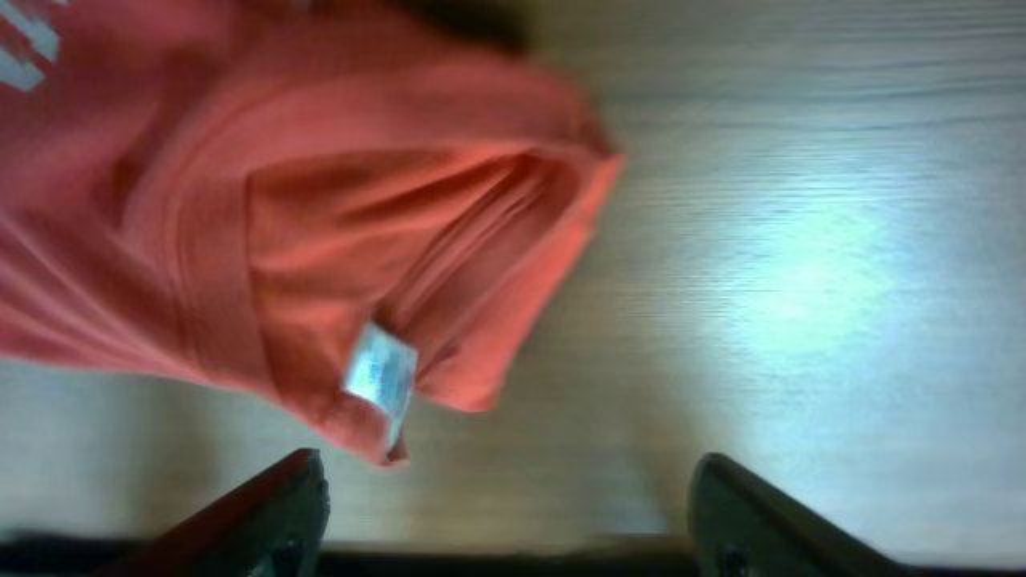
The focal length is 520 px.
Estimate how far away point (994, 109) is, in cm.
17.3
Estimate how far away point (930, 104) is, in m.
0.17
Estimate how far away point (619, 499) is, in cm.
32.6
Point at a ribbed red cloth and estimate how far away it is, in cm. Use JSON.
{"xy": [294, 173], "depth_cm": 17.0}
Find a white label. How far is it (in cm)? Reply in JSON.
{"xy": [382, 367], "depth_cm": 18.7}
